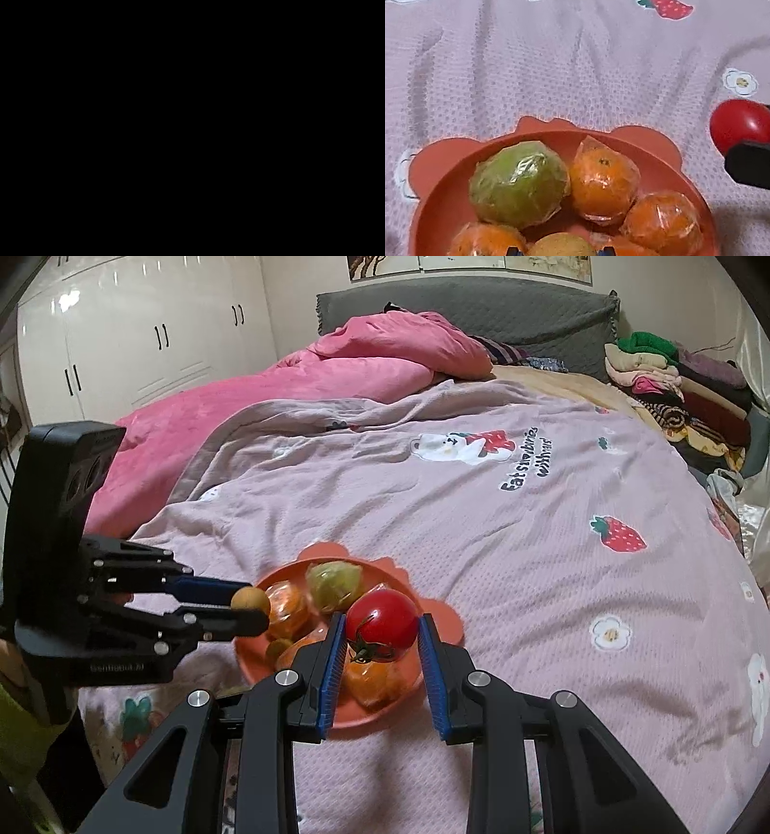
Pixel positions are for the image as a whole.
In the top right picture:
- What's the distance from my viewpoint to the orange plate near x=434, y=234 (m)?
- 0.167 meters
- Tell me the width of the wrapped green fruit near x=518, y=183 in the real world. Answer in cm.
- 5.0 centimeters
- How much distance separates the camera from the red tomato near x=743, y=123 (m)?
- 0.128 meters
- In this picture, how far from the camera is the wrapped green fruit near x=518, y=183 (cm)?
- 16.7 centimeters
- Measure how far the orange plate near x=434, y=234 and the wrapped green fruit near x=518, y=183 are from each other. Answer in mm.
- 49 millimeters
